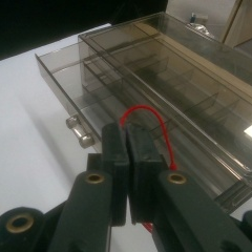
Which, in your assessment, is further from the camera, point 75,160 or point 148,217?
point 75,160

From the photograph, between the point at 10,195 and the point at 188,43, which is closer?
the point at 10,195

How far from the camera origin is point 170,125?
0.682 feet

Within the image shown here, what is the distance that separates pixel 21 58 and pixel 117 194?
40.1 cm

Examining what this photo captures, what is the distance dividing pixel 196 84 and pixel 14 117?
9.91 inches

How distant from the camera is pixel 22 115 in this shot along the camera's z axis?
0.315 m

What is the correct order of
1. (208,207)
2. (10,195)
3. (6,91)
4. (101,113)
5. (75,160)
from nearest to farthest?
(208,207) < (10,195) < (75,160) < (101,113) < (6,91)

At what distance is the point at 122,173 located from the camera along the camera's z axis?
0.249 feet

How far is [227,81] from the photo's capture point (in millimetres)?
276

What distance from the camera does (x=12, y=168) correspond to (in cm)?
26.4

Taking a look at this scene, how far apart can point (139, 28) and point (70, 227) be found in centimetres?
30.5

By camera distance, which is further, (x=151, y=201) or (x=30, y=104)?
(x=30, y=104)

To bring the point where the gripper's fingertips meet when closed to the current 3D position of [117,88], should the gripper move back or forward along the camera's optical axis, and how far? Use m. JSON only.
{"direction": "forward", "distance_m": 0.141}

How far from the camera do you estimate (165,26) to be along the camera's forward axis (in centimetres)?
31.8

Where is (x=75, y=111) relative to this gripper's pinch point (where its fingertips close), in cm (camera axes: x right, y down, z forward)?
(-4.3, -1.9, 9.1)

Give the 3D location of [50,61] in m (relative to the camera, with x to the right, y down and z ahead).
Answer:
(-0.090, -0.077, 0.264)

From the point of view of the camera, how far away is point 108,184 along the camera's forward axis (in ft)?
0.220

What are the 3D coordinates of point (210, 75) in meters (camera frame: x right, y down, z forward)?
(0.101, -0.062, 0.288)

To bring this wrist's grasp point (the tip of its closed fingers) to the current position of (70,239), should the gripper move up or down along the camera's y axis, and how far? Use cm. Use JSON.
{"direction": "down", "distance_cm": 1.8}

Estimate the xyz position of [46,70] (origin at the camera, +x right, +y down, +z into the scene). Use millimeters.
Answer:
(-82, -57, 229)

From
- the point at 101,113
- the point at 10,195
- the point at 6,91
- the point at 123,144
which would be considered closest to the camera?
the point at 123,144

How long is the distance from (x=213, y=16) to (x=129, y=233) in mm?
2147

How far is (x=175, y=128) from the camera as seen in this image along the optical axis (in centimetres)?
20.3

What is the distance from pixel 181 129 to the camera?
194 millimetres

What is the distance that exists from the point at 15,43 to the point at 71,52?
1.290ft

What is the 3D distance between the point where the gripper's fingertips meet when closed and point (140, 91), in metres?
0.119

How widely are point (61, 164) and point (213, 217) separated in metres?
0.240
